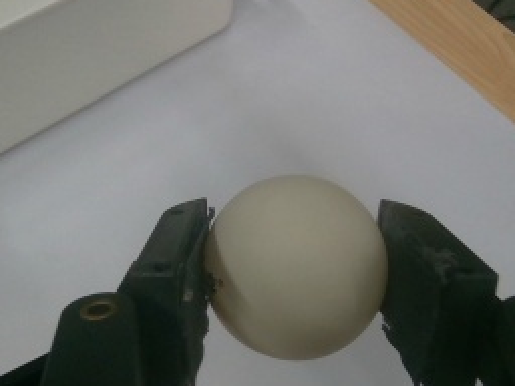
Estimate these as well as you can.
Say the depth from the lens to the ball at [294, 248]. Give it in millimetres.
That's 87 millimetres.
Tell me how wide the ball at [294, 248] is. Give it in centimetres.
3.6 centimetres, roughly.
